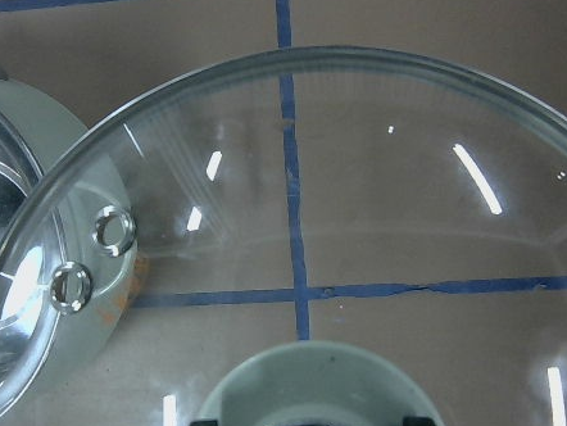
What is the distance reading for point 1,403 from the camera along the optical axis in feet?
1.136

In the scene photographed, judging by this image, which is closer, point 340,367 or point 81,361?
point 340,367

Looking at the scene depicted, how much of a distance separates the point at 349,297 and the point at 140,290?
162 mm

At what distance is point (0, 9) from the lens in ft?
1.509

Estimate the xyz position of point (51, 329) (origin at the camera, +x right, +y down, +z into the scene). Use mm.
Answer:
(-133, 67, 335)

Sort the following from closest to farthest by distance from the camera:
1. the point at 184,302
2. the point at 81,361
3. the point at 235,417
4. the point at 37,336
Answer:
the point at 235,417
the point at 37,336
the point at 81,361
the point at 184,302

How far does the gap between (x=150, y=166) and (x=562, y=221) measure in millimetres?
315

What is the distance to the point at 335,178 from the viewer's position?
17.09 inches

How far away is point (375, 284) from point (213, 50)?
213 mm

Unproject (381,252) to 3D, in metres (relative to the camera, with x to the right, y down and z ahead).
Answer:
(0.073, 0.029, 0.444)

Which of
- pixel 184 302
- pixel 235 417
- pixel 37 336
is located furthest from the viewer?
pixel 184 302

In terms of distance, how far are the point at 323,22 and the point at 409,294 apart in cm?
21.0

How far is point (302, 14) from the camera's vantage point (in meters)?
0.439

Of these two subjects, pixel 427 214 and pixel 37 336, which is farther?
pixel 427 214

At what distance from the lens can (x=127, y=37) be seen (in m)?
0.452

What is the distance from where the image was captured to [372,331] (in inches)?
17.65

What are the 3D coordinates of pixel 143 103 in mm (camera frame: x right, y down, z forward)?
(-49, -38, 208)

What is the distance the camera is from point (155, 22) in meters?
0.449

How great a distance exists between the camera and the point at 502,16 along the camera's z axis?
42.6cm

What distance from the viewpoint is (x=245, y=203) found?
433 mm

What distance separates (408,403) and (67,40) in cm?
40.5

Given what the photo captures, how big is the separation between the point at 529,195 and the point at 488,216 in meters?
0.032
